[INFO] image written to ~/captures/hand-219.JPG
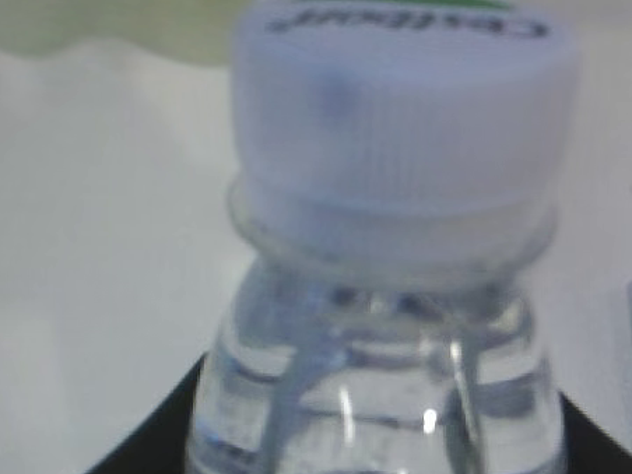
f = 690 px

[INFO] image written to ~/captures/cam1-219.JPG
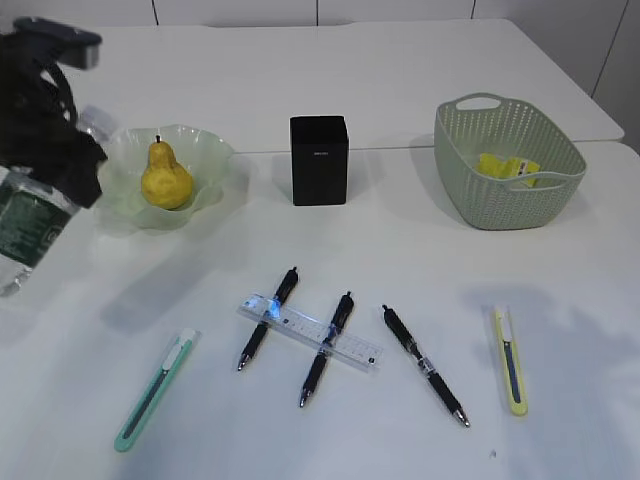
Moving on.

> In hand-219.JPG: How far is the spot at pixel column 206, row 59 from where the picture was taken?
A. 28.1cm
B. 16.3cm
A
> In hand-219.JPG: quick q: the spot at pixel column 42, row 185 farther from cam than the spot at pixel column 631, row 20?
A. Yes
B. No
A
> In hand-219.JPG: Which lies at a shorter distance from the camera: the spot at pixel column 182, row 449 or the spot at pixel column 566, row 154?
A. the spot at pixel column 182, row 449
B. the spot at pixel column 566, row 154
A
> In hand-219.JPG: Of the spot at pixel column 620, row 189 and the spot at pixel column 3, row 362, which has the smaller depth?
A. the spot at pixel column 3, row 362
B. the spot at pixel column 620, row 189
B
